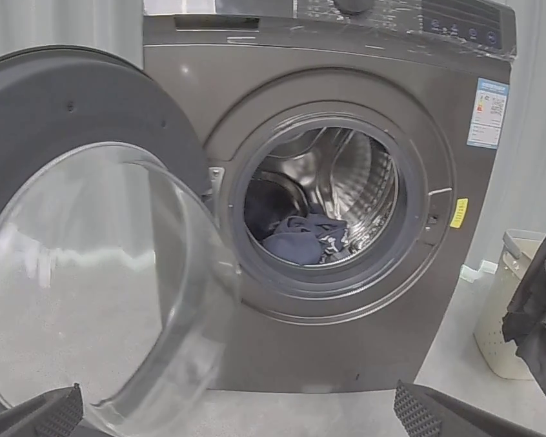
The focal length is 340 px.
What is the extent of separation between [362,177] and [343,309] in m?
0.354

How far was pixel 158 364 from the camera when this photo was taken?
40.9 cm

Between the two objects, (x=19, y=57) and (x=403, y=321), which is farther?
(x=403, y=321)

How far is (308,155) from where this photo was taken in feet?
2.678

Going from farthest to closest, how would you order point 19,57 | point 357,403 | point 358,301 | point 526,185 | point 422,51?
point 526,185 > point 357,403 > point 358,301 > point 422,51 > point 19,57

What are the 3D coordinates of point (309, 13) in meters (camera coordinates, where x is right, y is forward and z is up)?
(0.056, 0.424, 0.284)

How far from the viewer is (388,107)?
19.81 inches

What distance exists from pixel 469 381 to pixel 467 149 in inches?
26.17

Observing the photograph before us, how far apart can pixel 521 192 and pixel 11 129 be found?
163.4cm

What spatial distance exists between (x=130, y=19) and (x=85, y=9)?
6.04 inches

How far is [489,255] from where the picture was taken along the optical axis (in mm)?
1383

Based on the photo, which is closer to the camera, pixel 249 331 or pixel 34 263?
pixel 34 263

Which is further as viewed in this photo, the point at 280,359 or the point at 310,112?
the point at 280,359

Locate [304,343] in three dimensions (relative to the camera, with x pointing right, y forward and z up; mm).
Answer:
(68, 669, -258)

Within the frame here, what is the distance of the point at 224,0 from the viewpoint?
40.9 cm

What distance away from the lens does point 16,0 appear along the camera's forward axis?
0.769 m

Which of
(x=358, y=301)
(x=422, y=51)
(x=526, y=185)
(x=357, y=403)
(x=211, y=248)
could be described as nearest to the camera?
(x=211, y=248)

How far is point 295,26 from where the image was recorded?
0.435m

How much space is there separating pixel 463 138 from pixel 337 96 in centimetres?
23.0

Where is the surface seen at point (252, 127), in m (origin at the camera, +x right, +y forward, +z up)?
(-0.030, 0.504, 0.140)

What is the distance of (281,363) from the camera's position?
2.265ft

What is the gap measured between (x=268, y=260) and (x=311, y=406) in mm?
384

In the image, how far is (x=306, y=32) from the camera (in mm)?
440
